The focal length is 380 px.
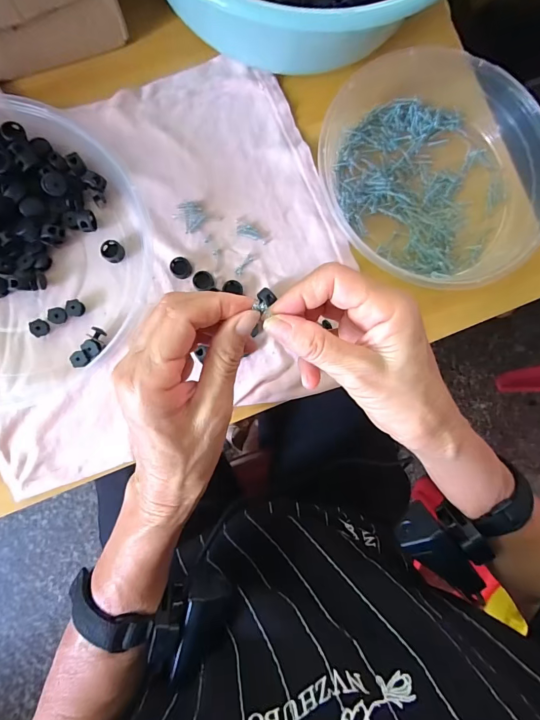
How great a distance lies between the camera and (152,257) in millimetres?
322

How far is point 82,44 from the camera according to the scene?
320mm

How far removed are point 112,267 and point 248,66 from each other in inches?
8.52

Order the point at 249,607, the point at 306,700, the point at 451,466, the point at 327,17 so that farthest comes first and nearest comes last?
the point at 327,17 > the point at 249,607 > the point at 451,466 > the point at 306,700

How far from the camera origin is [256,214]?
13.13 inches

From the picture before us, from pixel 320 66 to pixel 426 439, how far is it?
0.324 m

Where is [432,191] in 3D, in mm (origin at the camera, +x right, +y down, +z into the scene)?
(148, -153, 343)

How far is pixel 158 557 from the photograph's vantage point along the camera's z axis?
23.0cm

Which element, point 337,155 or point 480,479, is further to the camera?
point 337,155

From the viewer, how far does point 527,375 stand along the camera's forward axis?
0.838m

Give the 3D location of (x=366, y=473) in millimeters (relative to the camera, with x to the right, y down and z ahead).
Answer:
(106, 124, 410)

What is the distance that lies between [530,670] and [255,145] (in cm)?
42.2

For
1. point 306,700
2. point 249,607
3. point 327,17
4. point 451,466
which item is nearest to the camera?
point 306,700

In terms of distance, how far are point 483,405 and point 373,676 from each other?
32.64 inches

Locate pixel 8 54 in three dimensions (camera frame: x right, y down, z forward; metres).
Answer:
(-0.208, -0.244, 0.303)

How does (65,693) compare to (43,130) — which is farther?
(43,130)

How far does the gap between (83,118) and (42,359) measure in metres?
0.207

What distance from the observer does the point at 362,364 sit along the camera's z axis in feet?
0.668

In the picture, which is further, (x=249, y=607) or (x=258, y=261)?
(x=258, y=261)

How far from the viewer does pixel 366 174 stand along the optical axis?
0.334 m

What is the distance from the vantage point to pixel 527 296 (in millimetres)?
346

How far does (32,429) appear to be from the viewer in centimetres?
30.1

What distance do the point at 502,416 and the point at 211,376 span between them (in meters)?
0.922
